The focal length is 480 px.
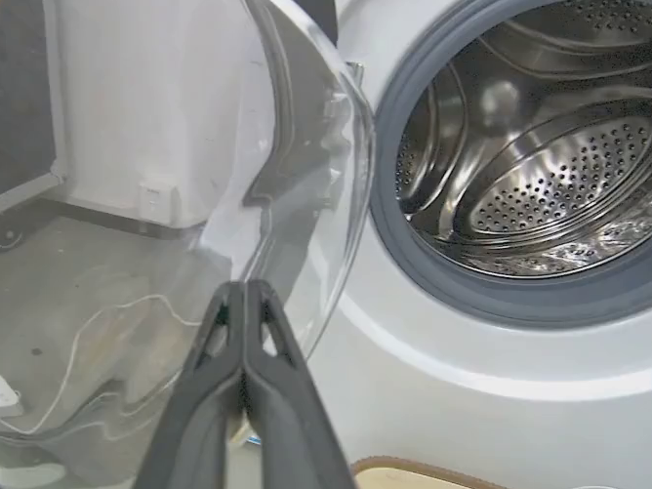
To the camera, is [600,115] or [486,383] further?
[600,115]

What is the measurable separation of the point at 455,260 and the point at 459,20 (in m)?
0.241

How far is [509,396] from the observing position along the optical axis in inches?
21.46

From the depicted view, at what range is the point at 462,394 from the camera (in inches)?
21.80

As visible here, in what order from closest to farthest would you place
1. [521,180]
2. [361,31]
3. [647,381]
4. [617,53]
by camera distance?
[361,31], [647,381], [617,53], [521,180]

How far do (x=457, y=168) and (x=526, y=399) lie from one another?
1.342 ft

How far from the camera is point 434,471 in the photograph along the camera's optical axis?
53.9 cm

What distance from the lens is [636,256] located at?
510 millimetres

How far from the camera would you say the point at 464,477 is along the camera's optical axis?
0.535 m

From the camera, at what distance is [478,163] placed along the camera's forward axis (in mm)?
815

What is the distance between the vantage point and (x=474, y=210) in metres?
0.845

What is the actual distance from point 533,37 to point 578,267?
344 millimetres

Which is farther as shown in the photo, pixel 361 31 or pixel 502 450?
pixel 502 450

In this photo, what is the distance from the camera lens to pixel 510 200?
2.697ft

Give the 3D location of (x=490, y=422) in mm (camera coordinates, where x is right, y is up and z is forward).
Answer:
(185, -204, 565)

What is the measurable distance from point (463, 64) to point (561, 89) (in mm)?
142

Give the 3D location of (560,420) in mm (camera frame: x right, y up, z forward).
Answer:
(253, -192, 547)
